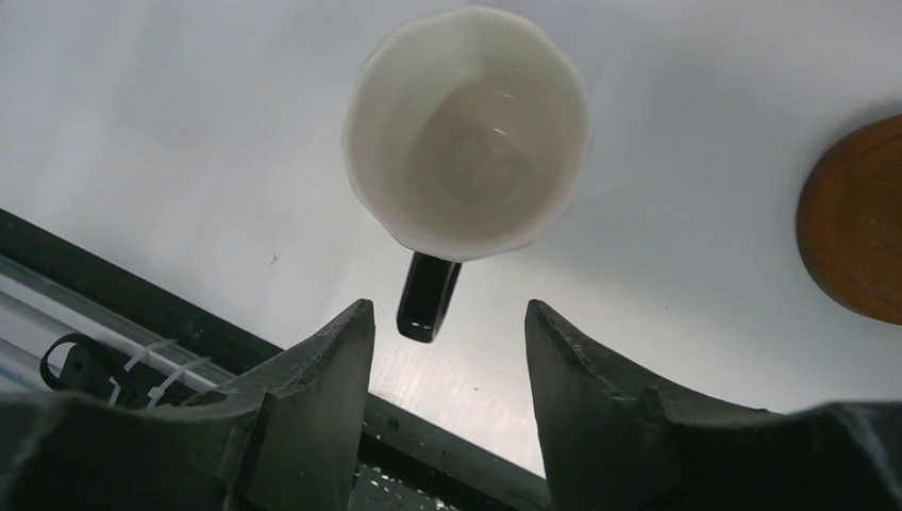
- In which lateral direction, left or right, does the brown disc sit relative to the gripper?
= right
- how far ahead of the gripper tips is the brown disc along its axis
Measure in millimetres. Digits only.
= 90
